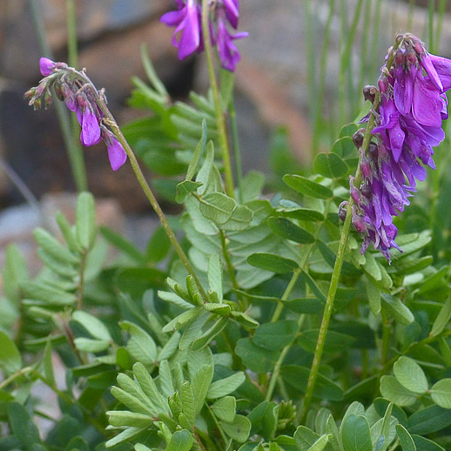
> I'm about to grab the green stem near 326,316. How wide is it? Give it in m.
0.002 m
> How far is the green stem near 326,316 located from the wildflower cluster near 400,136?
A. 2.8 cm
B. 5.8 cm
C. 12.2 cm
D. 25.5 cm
B
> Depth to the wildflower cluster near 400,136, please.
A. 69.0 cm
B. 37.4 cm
B
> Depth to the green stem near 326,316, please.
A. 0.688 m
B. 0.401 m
B
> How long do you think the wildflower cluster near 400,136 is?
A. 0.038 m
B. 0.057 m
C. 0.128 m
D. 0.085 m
B
